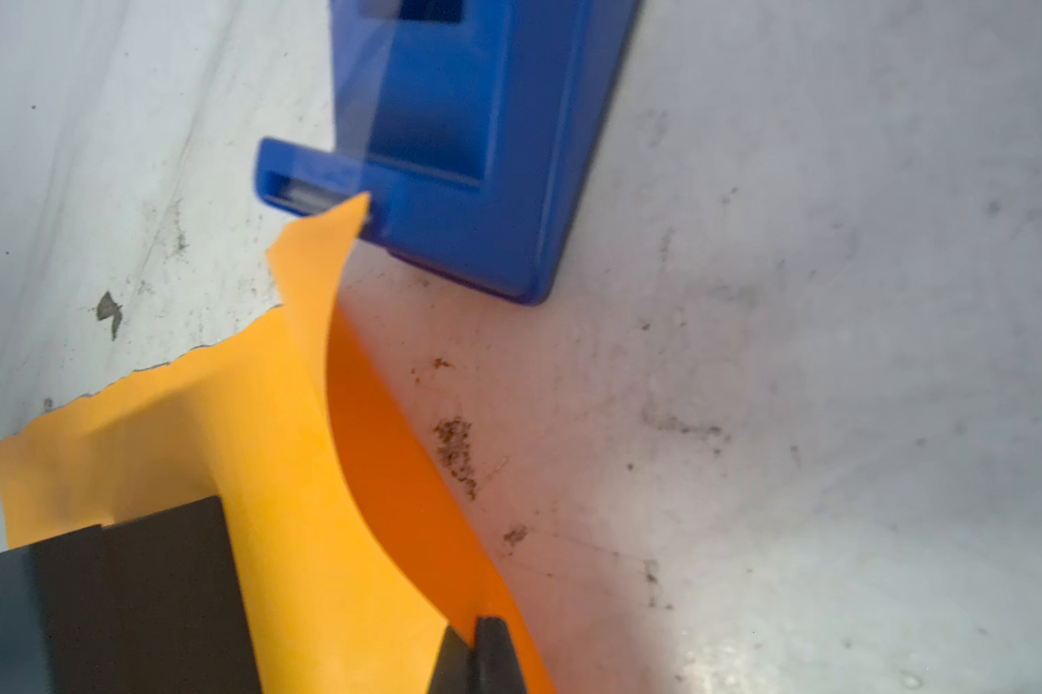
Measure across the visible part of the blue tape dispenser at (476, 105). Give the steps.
Actual span ≈ 6.7 cm
Edges: (332, 59), (595, 143)
Span in the image = √((595 - 332)² + (143 - 59)²) = 276 px
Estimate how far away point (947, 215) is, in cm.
9.7
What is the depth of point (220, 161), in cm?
22.0
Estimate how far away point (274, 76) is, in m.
0.197
